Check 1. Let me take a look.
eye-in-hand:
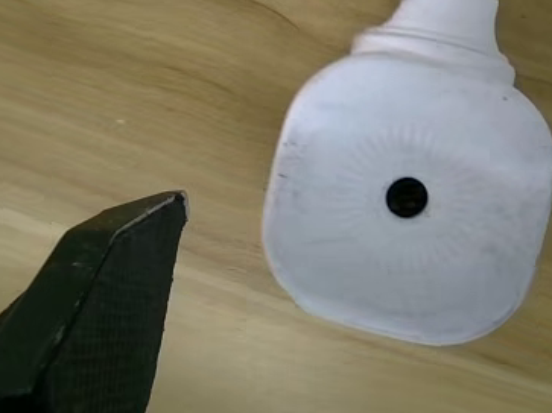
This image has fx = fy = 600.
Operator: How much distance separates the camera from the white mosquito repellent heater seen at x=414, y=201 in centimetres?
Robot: 10.2 centimetres
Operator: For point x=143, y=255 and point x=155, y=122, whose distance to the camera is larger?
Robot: Point x=155, y=122
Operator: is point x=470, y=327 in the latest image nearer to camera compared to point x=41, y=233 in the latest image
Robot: Yes
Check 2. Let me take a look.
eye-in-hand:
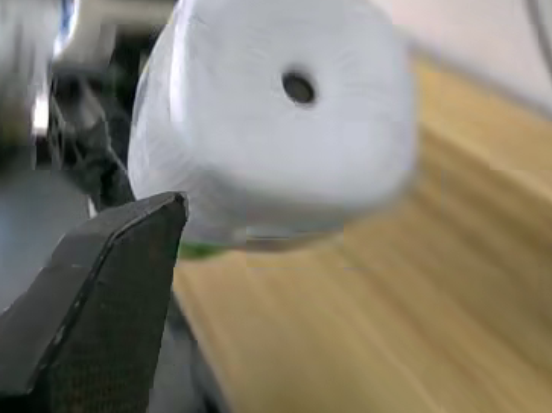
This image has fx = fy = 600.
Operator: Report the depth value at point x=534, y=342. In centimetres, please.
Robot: 31.4 centimetres
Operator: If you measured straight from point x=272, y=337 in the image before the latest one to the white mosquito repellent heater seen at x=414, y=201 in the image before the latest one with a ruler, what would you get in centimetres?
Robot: 7.5 centimetres
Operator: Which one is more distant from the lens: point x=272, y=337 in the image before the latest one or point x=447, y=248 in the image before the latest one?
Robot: Point x=272, y=337 in the image before the latest one
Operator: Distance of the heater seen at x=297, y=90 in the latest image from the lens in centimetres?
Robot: 12.2 centimetres
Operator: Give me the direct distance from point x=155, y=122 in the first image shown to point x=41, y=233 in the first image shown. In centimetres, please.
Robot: 4.4 centimetres
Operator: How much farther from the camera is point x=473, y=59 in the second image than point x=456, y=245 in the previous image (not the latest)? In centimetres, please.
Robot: 36.6 centimetres
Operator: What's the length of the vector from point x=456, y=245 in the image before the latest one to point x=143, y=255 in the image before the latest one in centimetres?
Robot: 5.1 centimetres
